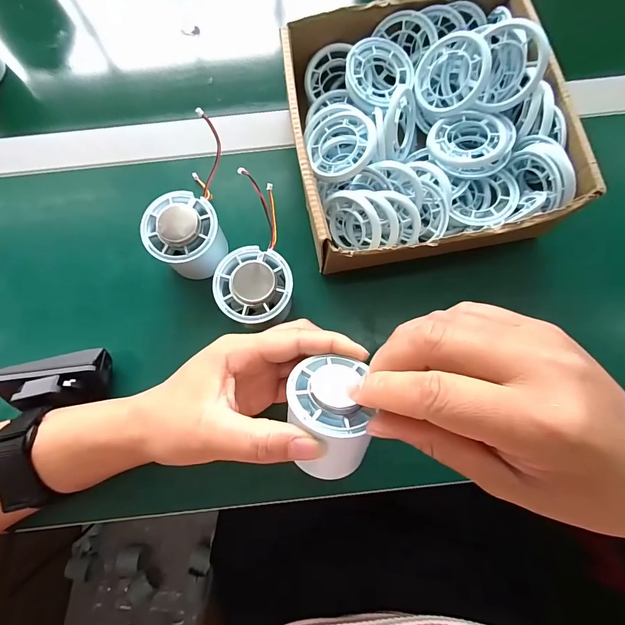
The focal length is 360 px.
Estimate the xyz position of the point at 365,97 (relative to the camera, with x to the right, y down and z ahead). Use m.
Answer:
(0.042, -0.173, 0.283)

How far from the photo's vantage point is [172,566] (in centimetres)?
90.9

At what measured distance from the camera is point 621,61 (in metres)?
0.691

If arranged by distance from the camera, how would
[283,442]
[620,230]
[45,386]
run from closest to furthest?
[283,442], [45,386], [620,230]

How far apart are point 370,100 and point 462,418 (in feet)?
0.845

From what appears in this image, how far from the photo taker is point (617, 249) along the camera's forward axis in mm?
357

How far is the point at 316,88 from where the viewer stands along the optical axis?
1.011 ft

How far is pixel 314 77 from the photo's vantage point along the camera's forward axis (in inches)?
12.04

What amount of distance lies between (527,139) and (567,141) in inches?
1.08

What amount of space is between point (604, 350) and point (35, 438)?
0.497 metres

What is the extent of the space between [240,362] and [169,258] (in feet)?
0.327

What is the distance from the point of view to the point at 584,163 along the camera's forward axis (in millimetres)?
248

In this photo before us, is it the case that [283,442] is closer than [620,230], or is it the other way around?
[283,442]

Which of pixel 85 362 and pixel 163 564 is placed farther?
pixel 163 564

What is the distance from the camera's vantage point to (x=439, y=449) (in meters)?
0.163

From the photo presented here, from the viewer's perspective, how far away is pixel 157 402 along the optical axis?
20.7 cm

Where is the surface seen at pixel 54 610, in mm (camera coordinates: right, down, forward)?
(-598, 689, 815)

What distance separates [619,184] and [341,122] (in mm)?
284

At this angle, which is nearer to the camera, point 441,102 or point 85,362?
point 85,362

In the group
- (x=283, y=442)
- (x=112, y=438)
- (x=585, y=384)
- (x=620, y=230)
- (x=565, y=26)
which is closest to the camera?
(x=585, y=384)

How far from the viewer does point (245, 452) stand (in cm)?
17.9

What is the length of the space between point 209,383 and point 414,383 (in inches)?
4.52

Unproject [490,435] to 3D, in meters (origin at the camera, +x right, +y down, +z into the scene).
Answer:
(0.065, 0.045, 0.134)
